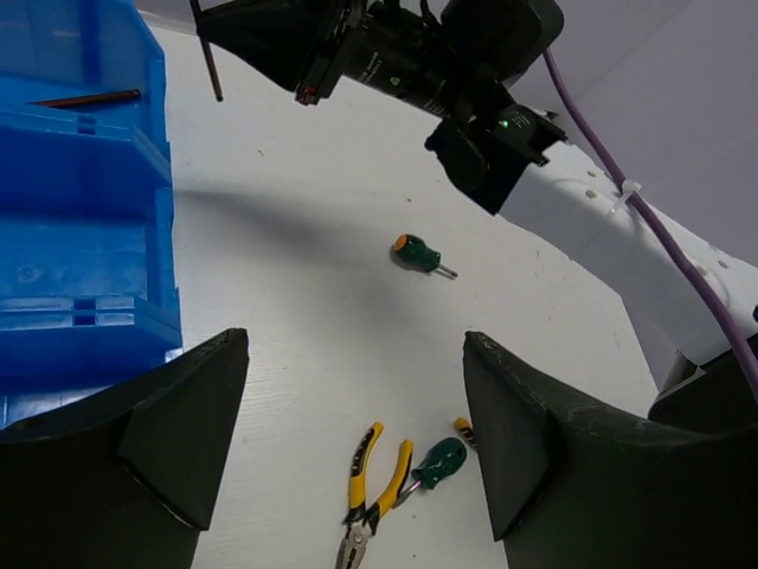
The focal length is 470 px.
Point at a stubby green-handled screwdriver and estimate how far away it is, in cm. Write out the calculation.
Position in the image: (445, 456)
Endpoints: (397, 506), (461, 442)
Size in the image = √((461 − 397)² + (506 − 442)²) = 91 px
Actual size ≈ 9.1 cm
Depth = focal length × actual size ÷ size in the image = 470 × 9.1 ÷ 91 = 47.0 cm
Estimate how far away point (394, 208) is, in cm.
61.7
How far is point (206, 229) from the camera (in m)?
0.48
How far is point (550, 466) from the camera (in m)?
0.08
